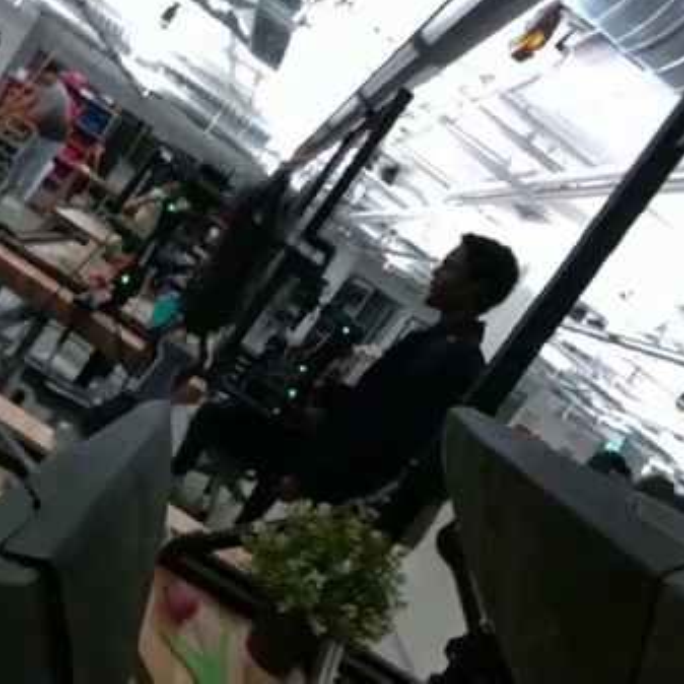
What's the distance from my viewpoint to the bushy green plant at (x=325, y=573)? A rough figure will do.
It's 74 centimeters away.

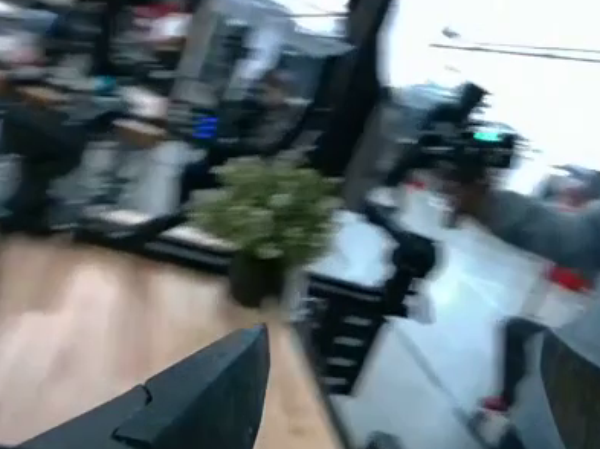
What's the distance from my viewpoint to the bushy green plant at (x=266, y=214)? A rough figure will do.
It's 63 centimeters away.

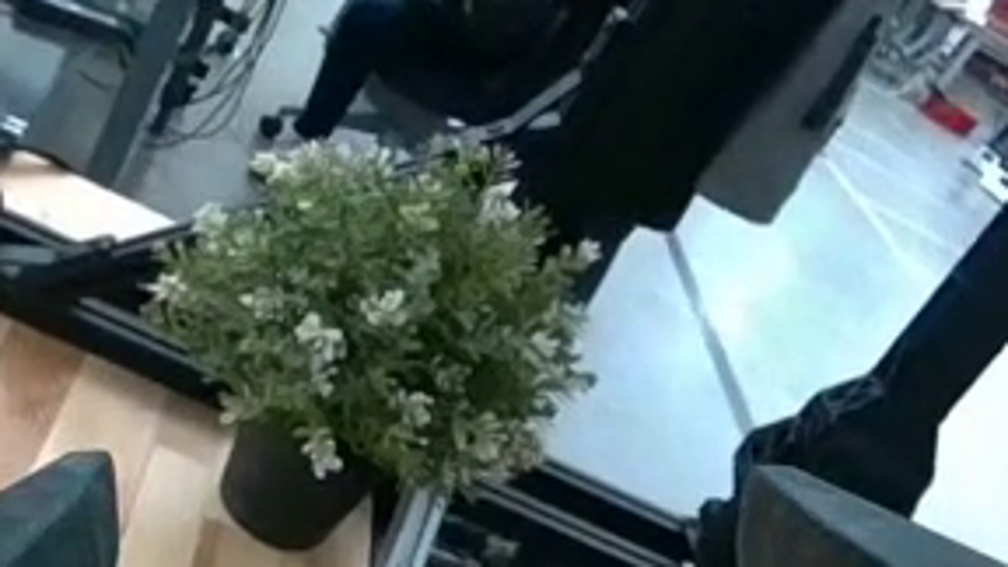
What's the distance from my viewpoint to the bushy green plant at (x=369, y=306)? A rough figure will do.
It's 47 centimeters away.

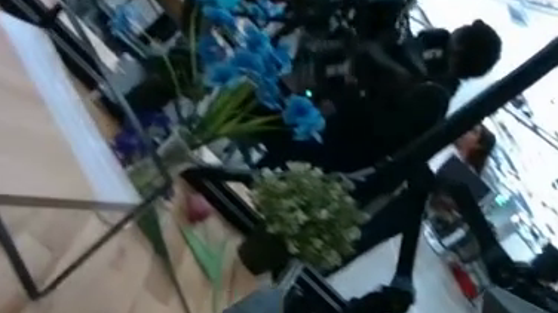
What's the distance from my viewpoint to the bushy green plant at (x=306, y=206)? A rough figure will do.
It's 76 centimeters away.

